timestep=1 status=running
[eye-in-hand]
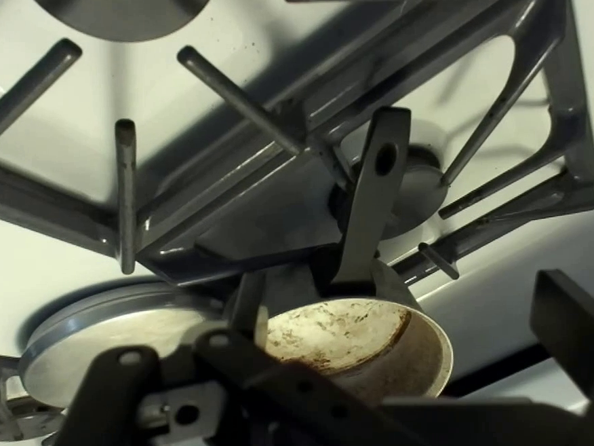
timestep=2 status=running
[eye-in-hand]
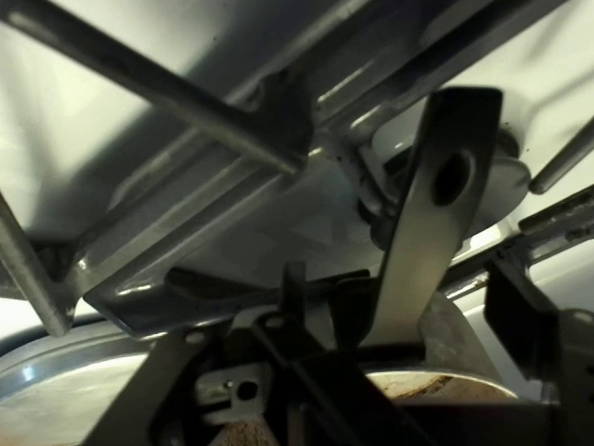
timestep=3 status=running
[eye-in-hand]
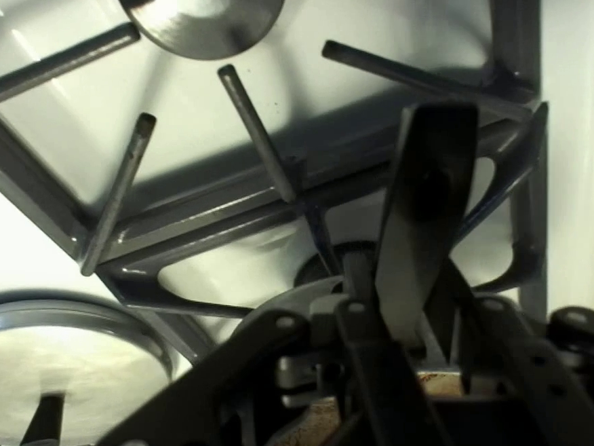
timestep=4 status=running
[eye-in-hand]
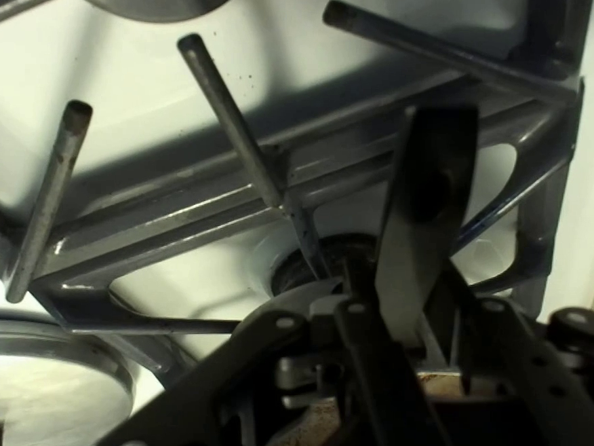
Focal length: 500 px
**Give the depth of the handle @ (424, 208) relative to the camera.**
12.4 cm

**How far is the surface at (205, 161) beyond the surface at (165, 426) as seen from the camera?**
14.1 cm

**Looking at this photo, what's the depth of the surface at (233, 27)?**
19.0 cm

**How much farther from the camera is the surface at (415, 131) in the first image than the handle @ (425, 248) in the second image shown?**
16.4 cm

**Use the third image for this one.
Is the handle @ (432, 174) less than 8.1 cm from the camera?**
no

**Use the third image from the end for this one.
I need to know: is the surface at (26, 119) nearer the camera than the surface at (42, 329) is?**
yes

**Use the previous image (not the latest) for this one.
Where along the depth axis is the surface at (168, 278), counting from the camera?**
32.9 cm

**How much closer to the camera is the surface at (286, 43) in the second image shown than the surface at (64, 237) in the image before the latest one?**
11.6 cm

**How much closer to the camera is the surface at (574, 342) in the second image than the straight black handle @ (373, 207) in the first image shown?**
14.1 cm

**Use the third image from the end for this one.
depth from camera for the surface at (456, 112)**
12.2 cm

